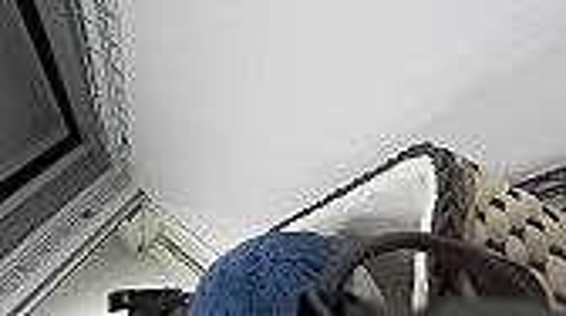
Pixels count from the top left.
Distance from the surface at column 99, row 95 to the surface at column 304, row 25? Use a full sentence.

Measured point to point, the surface at column 304, row 25 and the surface at column 99, row 95 are 0.807 m apart.

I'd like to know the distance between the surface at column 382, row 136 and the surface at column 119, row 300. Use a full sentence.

As the crow flies, the surface at column 382, row 136 to the surface at column 119, row 300 is 0.510 m.

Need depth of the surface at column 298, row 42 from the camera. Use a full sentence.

The z-distance from the camera to the surface at column 298, row 42 is 0.474 m.

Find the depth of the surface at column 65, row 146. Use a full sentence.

The z-distance from the camera to the surface at column 65, row 146 is 1.450 m.

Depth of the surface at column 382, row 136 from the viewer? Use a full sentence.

The estimated depth of the surface at column 382, row 136 from the camera is 0.512 m.

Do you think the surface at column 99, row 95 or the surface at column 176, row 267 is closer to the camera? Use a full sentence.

The surface at column 99, row 95 and the surface at column 176, row 267 differ in depth, and the closer of them is the surface at column 99, row 95.

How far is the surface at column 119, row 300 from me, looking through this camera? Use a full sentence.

The surface at column 119, row 300 lies at roughly 0.463 m from the camera.

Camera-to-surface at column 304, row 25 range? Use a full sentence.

The z-distance from the camera to the surface at column 304, row 25 is 0.448 m.

